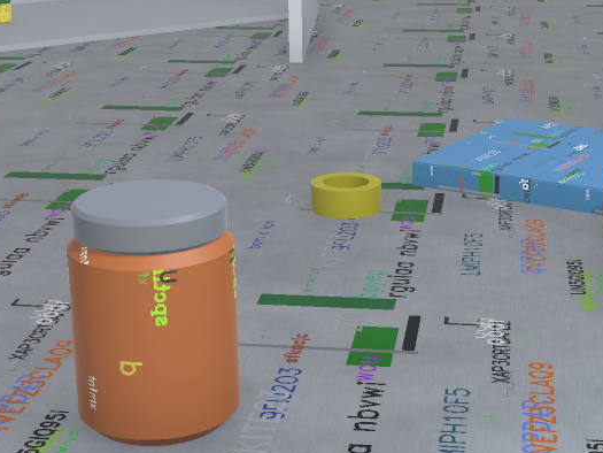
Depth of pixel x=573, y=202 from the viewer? 87.7 centimetres
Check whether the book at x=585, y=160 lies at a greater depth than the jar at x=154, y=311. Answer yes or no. yes
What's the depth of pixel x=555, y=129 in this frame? 103.0 centimetres
